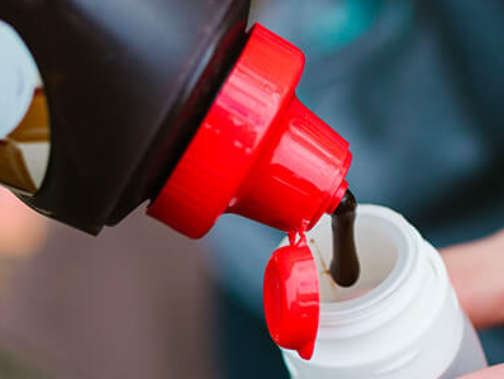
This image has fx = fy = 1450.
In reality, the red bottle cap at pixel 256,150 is 4.7cm wide.
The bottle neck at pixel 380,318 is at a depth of 32.8cm.
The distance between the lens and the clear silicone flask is 33.0cm.
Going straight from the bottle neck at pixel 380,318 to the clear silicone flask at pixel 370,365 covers 1.1cm.
